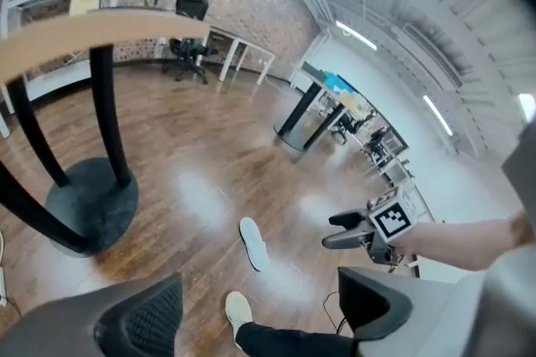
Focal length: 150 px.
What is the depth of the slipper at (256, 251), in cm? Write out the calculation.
True size ≈ 33.8 cm
Edges: (244, 217), (264, 271)
Size in pixels = √((264 - 244)² + (271 - 217)²) = 58 px
Depth = focal length · true size / size in pixels = 150 · 33.8 / 58 = 87.4 cm
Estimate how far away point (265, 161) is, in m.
1.314
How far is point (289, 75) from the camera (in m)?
4.489
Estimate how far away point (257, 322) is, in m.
0.612
